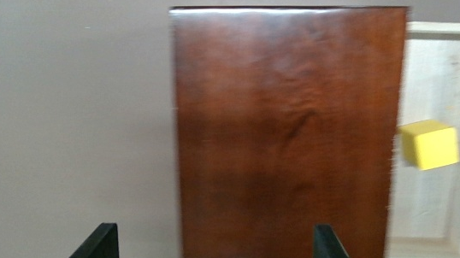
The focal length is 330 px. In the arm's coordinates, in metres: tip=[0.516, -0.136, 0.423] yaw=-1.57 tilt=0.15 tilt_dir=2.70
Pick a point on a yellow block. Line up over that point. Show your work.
Yellow block: at (428, 140)
Going straight down, the gripper lands at: (240, 121)
Error right in the image ~ 0.237 m
Error up in the image ~ -0.037 m
Image right, in the arm's axes = (cos(yaw), sin(yaw)) = (cos(-1.57), sin(-1.57)) = (0.001, -1.000)
Image up, in the arm's axes = (-sin(yaw), cos(yaw)) = (1.000, 0.001)
Move = error right * image right + error up * image up = 0.237 * (0.001, -1.000) + (-0.037) * (1.000, 0.001) = (-0.037, -0.237) m
New position = tip + move = (0.516, -0.136) + (-0.037, -0.237) = (0.479, -0.373) m
Distance to move = sqrt((-0.037)**2 + (-0.237)**2) = 0.240 m
Already lined up (within 0.02 m)? 0.240 >= 0.02, so no
